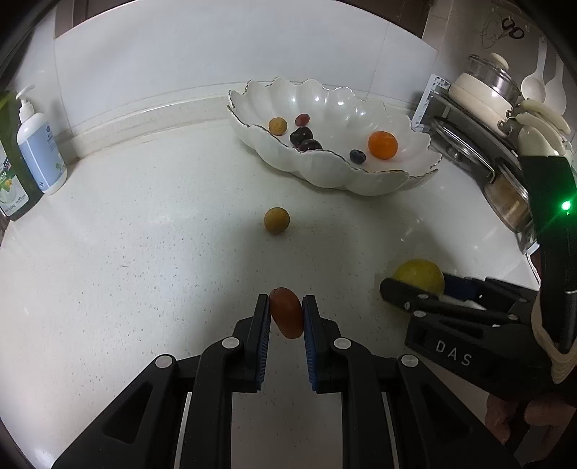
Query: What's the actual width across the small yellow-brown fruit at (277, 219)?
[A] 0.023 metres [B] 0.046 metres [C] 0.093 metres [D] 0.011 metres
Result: [A]
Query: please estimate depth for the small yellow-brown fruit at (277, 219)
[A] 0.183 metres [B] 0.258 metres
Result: [A]
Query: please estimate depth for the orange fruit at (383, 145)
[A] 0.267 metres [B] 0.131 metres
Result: [A]
